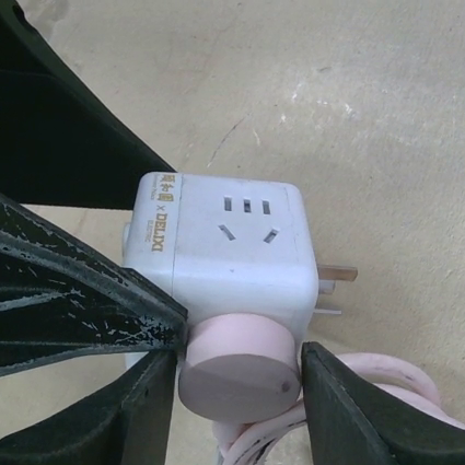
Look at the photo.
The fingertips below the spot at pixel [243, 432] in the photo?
no

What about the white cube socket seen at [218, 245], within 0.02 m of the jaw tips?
no

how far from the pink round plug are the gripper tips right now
0.013 m

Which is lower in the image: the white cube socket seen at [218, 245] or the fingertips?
the fingertips

